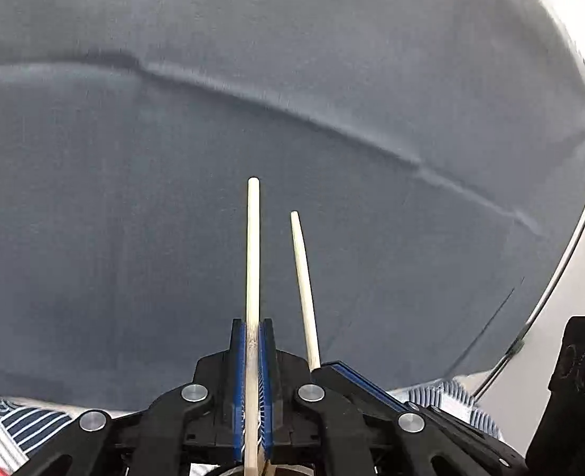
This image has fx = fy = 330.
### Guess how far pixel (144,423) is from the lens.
0.058 m

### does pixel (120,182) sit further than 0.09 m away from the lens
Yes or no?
Yes

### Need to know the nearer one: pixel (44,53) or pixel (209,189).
Pixel (44,53)

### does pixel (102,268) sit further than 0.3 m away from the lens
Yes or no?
No

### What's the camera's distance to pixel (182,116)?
0.161 m

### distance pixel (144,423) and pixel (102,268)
0.160 m

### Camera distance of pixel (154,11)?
0.127 m

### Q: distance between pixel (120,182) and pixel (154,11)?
0.099 m

